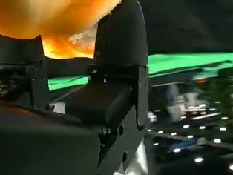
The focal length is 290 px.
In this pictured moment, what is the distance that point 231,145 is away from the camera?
14.958ft

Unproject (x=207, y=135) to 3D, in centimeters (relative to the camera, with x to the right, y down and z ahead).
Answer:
(135.4, 70.9, 448.9)

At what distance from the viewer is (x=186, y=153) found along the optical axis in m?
4.516

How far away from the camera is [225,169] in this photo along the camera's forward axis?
456.4 centimetres

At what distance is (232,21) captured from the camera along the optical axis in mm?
852

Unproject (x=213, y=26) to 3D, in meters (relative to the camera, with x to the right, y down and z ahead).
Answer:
(0.280, -0.178, 0.841)

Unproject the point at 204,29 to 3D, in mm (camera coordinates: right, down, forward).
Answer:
(253, -169, 836)

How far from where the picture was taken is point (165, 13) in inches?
32.20

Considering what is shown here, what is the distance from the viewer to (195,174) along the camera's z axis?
178.75 inches

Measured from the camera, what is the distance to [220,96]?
4.194 meters

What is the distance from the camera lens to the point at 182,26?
2.706 feet

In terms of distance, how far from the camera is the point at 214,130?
14.736 feet
